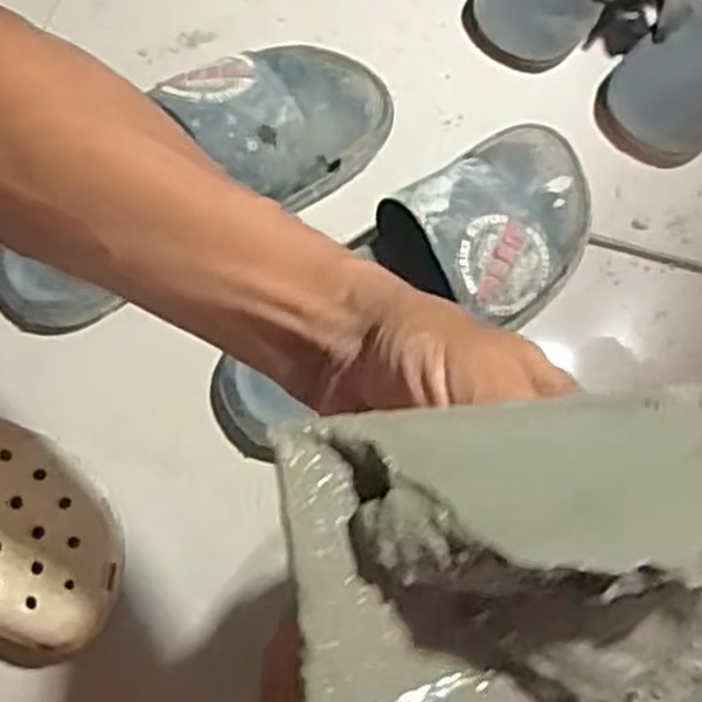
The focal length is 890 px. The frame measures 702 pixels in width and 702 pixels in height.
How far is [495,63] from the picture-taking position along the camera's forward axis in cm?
66.9

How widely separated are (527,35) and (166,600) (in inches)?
18.94

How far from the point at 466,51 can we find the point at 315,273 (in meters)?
0.406

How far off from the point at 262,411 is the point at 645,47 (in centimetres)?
40.1

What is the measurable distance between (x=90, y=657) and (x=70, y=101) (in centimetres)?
34.4

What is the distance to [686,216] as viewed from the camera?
64.6cm

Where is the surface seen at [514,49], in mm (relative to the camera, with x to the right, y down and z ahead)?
(124, -233, 671)

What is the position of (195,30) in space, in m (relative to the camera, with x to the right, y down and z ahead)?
(-0.119, -0.245, 0.654)

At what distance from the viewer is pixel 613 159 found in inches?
25.60

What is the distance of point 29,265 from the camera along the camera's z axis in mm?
566

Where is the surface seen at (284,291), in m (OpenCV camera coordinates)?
(-0.026, -0.024, 0.332)

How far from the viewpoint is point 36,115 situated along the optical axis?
333 mm

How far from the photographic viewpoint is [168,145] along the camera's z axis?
0.343 meters

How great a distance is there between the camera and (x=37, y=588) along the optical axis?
19.63 inches

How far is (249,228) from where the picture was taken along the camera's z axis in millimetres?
336

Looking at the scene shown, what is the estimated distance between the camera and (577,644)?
0.628ft
